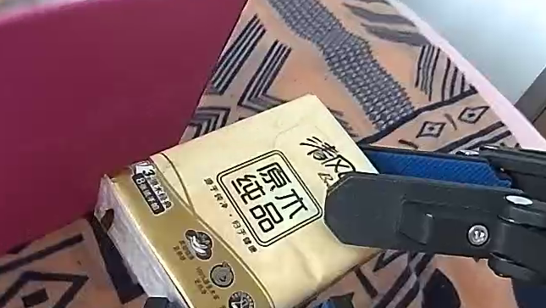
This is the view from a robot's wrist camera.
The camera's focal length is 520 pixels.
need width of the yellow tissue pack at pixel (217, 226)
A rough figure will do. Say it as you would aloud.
Fifty-one millimetres.

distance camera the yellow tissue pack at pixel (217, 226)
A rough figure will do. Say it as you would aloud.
One hundred thirty millimetres.

